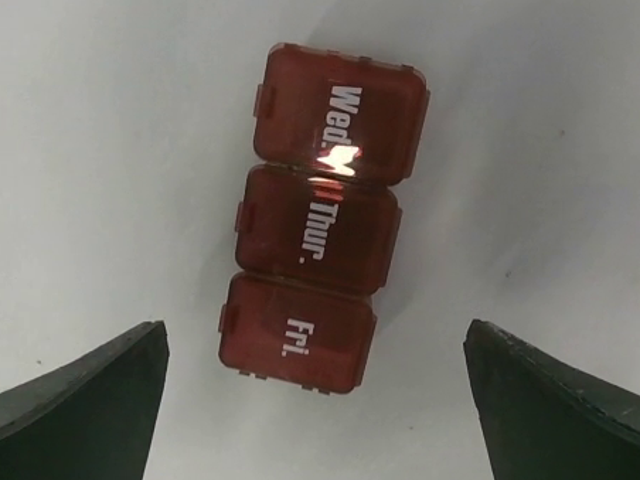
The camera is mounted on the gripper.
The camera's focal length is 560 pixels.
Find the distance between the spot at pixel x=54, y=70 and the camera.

About 16.6 cm

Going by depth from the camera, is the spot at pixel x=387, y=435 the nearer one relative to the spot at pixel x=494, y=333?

No

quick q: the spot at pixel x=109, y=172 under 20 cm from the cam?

Yes

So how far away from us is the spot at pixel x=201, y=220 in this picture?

About 16.9 cm

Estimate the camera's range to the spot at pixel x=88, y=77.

About 16.5 cm

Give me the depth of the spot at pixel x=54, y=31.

About 16.3 cm

